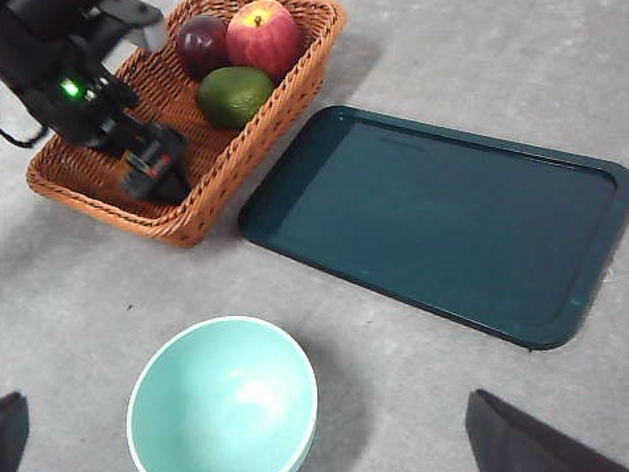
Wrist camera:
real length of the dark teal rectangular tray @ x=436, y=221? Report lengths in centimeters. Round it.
27

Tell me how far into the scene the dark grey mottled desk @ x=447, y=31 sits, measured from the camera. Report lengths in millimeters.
578

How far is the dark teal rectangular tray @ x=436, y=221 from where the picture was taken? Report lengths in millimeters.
452

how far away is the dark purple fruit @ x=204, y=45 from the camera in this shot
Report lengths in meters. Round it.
0.56

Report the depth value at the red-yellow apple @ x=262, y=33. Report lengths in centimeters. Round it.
53

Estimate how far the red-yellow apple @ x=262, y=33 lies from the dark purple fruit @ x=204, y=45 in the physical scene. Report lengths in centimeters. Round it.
6

